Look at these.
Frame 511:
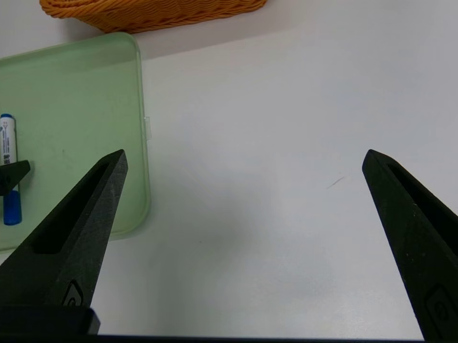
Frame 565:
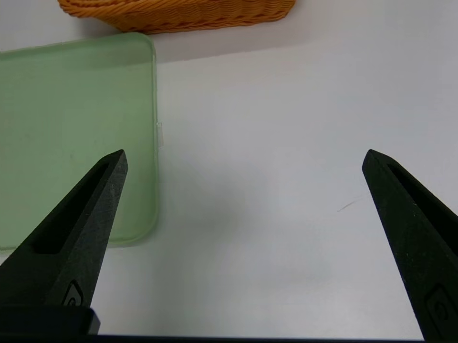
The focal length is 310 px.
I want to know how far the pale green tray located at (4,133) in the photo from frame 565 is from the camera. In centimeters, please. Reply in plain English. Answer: The camera sees the pale green tray located at (4,133) in the photo from frame 565 at a depth of 38 cm.
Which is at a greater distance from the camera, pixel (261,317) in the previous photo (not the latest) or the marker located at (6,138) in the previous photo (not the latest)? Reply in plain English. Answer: For pixel (261,317) in the previous photo (not the latest) versus the marker located at (6,138) in the previous photo (not the latest), the deeper object is the marker located at (6,138) in the previous photo (not the latest).
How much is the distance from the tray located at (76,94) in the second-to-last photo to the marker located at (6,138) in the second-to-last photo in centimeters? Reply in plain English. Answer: The real-world distance between the tray located at (76,94) in the second-to-last photo and the marker located at (6,138) in the second-to-last photo is approximately 10 cm.
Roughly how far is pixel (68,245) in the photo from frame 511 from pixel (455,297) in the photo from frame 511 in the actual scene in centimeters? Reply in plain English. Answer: The straight-line distance between pixel (68,245) in the photo from frame 511 and pixel (455,297) in the photo from frame 511 is 9 cm.
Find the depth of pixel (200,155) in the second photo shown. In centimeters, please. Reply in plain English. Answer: In camera coordinates, pixel (200,155) in the second photo shown has a depth of 36 cm.
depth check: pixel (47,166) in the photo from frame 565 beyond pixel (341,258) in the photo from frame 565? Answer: yes
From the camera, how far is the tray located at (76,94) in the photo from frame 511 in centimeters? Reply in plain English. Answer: The range from the camera to the tray located at (76,94) in the photo from frame 511 is 40 cm.
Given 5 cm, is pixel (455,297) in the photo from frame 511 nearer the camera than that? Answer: no
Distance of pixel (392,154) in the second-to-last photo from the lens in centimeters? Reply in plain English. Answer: Pixel (392,154) in the second-to-last photo is at a depth of 33 cm.
